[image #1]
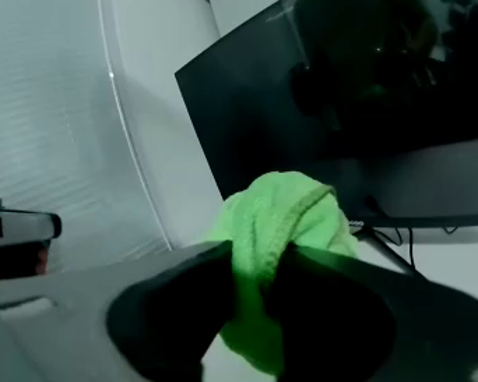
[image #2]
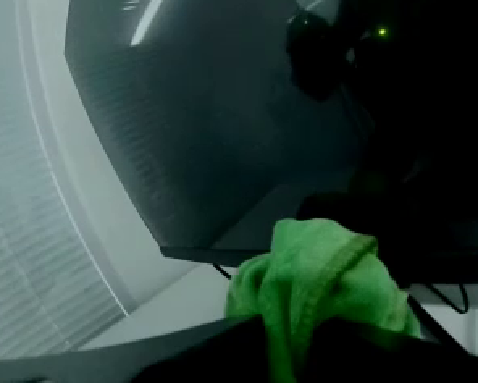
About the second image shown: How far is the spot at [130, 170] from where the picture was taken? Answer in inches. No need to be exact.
Estimated at 12 inches.
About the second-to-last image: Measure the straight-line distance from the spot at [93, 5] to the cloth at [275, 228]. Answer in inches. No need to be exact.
About 34 inches.
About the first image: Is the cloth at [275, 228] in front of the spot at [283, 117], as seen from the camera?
yes
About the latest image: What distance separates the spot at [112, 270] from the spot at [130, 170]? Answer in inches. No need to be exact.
That's roughly 13 inches.
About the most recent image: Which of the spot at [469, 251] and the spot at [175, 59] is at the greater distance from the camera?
The spot at [175, 59] is farther.
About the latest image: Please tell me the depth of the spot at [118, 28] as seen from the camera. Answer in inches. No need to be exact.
Depth: 7 inches.
